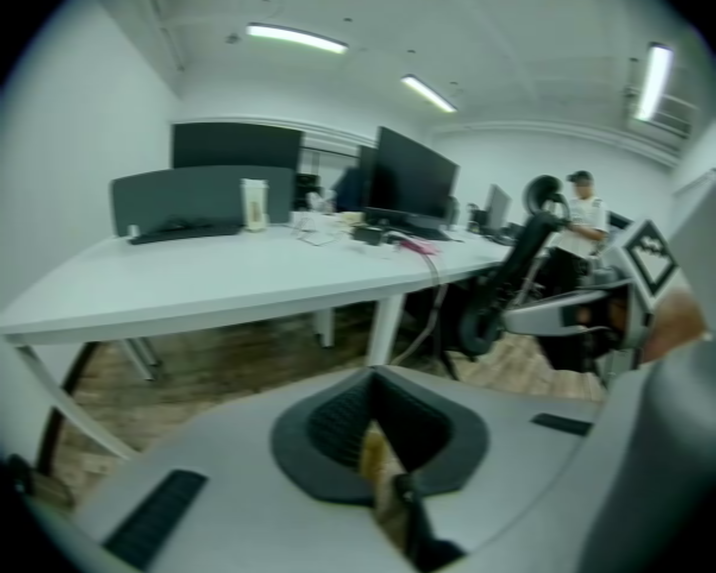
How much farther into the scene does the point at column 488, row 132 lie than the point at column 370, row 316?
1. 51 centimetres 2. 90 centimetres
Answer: 2
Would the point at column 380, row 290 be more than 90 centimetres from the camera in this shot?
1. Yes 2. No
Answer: 2
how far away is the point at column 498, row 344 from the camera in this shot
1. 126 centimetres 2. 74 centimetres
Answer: 1
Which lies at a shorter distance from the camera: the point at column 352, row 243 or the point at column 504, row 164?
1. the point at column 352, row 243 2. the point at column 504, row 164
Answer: 1
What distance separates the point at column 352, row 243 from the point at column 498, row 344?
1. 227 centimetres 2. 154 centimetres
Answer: 2
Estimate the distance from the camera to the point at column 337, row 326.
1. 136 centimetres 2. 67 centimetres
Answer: 1
